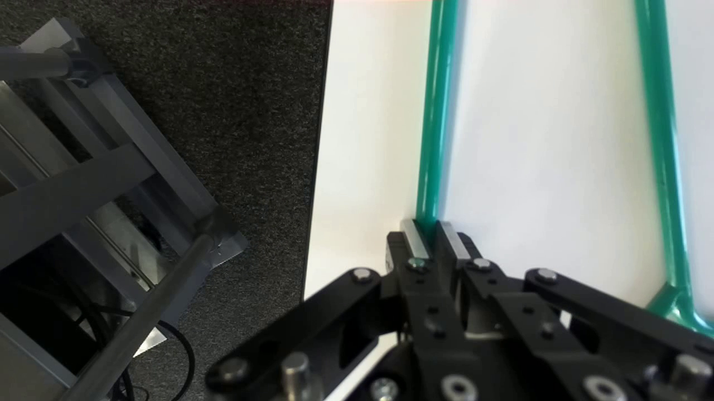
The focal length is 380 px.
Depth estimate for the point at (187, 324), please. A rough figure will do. 1.11 m
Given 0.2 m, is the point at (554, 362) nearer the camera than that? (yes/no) yes
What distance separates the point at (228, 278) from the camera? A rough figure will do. 1.05 m
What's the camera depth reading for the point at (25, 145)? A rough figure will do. 0.74 m
